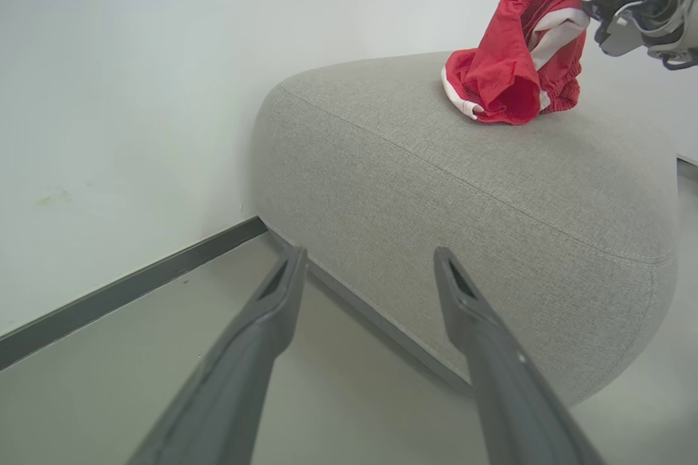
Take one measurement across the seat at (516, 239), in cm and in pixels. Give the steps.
Actual span ≈ 52.0 cm
Endpoints: (251, 146), (673, 294)
Apparent span = √((673 − 251)² + (294 − 146)²) = 447 px
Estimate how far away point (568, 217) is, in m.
0.286
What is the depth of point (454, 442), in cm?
43.4
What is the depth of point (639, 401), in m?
0.512
